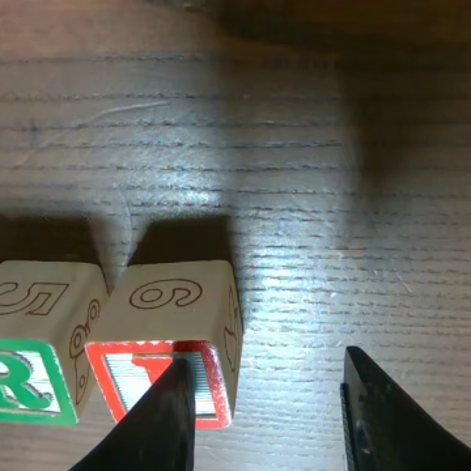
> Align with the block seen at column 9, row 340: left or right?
left
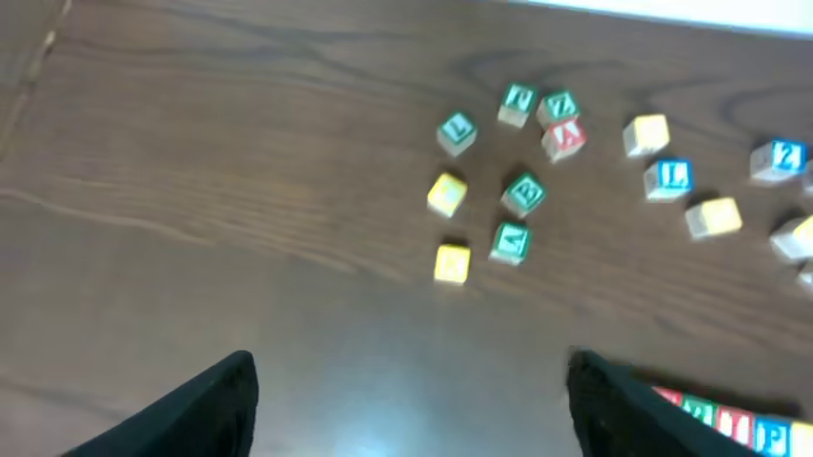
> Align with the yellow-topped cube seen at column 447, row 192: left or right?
right
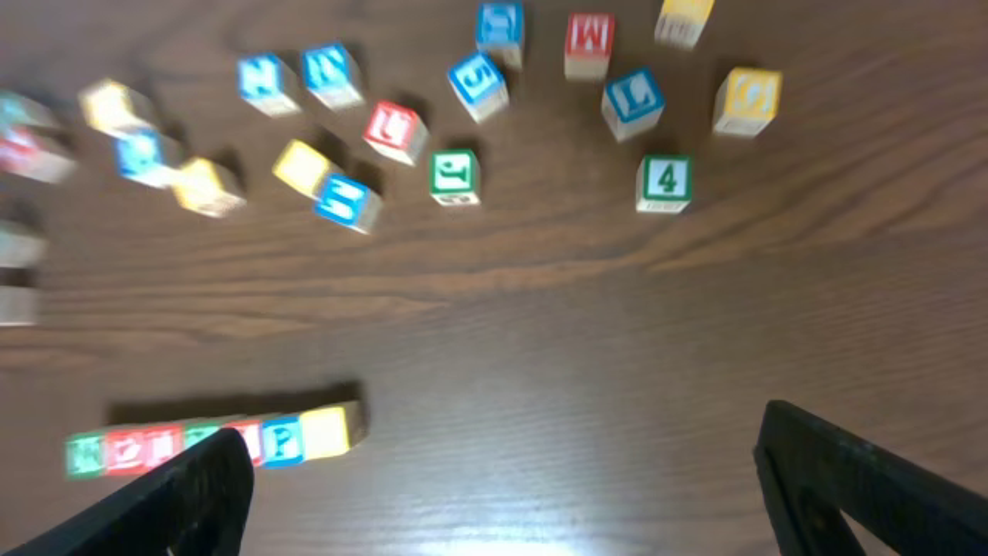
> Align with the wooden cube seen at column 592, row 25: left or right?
right
